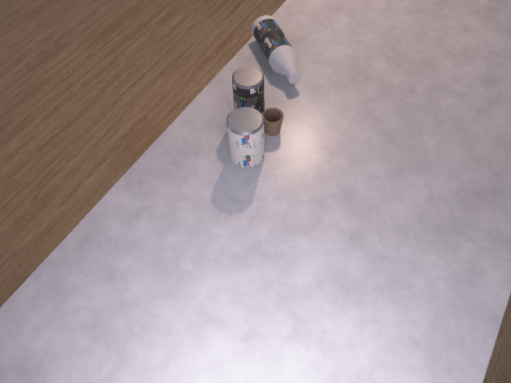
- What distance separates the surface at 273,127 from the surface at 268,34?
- 11 inches.
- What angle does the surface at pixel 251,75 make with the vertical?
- 90°.
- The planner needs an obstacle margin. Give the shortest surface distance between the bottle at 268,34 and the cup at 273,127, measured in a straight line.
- 4 inches.
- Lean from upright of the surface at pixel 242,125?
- 90°.
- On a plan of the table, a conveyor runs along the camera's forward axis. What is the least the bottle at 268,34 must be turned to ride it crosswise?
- 70°.
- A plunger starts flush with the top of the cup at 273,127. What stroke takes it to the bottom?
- 2 inches.
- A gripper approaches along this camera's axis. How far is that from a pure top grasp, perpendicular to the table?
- 34°.
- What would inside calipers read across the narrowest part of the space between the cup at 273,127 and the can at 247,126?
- 1 inch.
